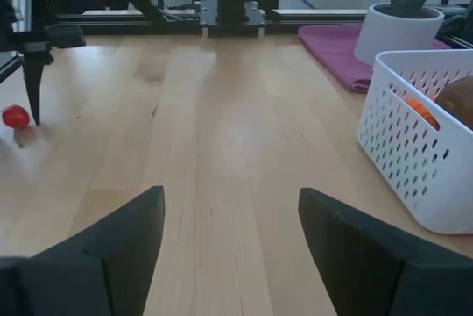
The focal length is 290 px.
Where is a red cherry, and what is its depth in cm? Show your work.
Pixel: (16, 118)
Endpoints: (15, 104), (15, 127)
Size in the image = 127 − 104 = 23 px
Real size ≈ 2.5 cm
Distance from the camera = focal length × real size / size in the image = 290 × 2.5 / 23 = 31.5 cm
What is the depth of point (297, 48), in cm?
50.1
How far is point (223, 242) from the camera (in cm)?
21.1
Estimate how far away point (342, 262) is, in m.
0.079
